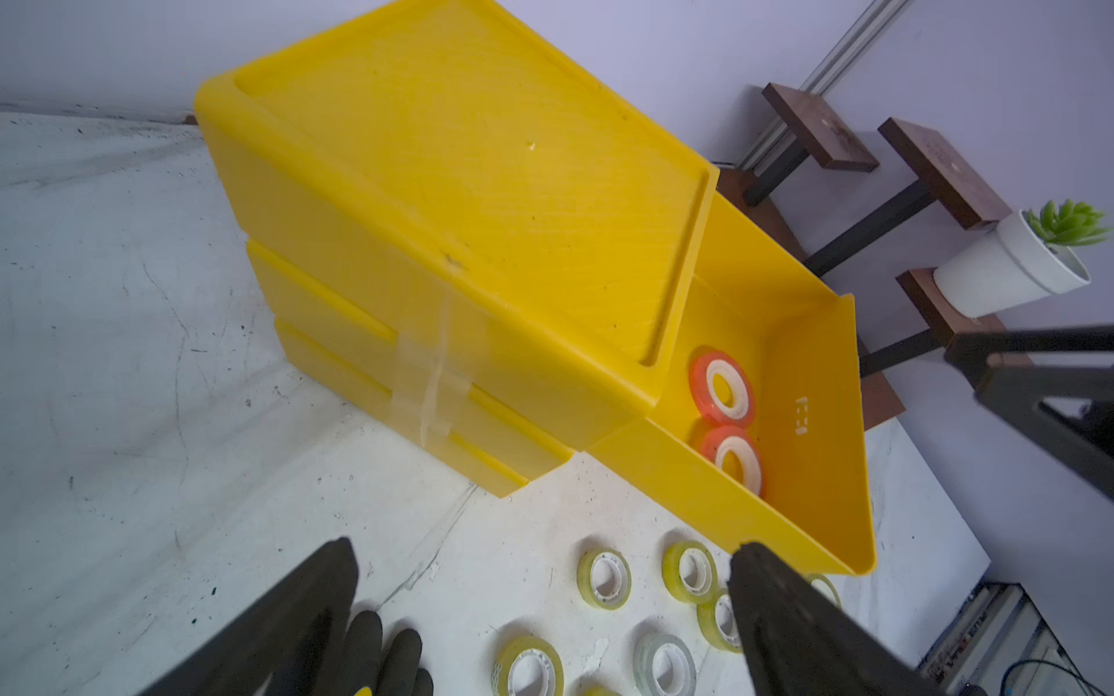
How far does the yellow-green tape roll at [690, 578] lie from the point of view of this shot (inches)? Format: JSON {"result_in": 14.3}
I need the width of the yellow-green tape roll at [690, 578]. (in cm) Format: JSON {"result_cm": 5.2}
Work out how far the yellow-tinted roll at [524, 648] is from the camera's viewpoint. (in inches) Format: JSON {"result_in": 11.0}
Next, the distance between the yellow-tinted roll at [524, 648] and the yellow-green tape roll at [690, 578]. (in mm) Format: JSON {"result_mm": 171}
